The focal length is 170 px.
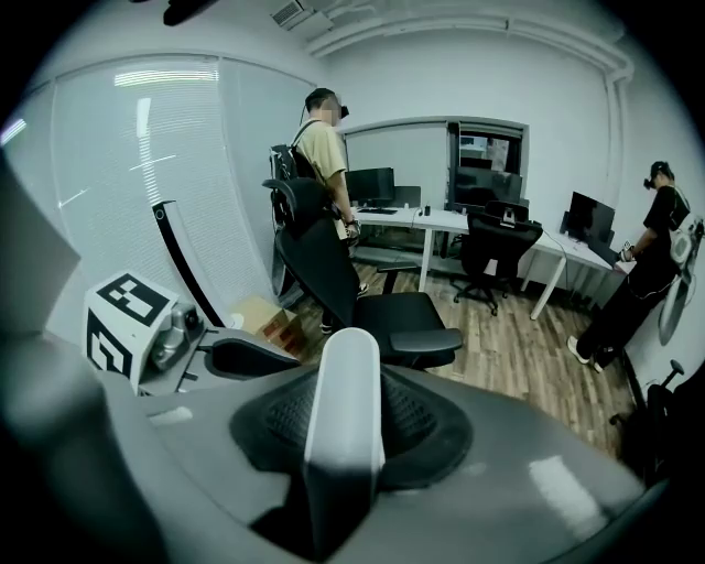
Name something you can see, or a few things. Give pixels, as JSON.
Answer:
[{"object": "white handle", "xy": [344, 365]}]

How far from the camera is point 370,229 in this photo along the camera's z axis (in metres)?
2.990

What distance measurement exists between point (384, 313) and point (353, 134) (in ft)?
7.455

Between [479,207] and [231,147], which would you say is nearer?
[231,147]

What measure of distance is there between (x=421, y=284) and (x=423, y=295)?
0.691 m

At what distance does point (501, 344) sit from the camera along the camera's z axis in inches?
40.37

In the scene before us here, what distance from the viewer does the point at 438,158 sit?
149.1cm

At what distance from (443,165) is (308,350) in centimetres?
233.6

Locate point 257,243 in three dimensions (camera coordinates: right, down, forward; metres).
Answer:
(-0.797, -0.330, 1.286)

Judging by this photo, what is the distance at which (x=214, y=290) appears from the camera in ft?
2.749

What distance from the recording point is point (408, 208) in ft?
5.784

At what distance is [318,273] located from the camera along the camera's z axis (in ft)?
1.754

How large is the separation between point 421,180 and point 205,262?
90.07 inches

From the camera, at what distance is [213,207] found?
0.903 metres

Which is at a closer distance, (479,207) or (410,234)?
(479,207)

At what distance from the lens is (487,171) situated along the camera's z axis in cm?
107.3

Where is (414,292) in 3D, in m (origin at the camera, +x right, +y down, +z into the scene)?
(0.403, 0.061, 1.017)

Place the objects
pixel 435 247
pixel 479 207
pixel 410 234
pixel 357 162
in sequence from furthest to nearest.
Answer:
1. pixel 410 234
2. pixel 435 247
3. pixel 357 162
4. pixel 479 207
